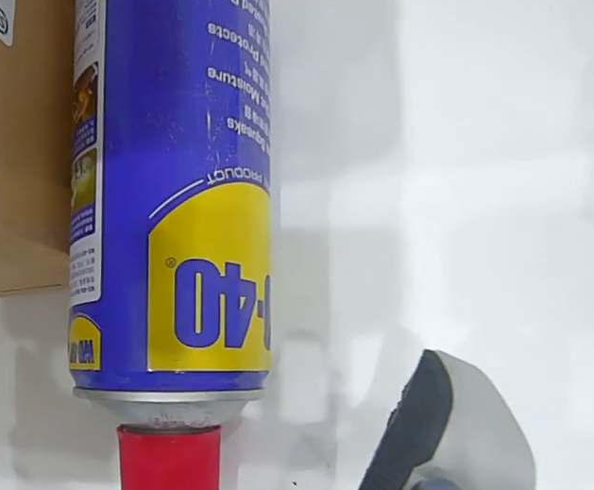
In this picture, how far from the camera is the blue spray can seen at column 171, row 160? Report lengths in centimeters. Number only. 12.0
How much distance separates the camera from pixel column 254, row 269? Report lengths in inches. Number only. 5.0
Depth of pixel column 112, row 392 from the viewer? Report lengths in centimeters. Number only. 11.1
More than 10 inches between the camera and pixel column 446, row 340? No.
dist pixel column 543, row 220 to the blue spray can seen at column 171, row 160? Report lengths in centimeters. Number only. 12.9
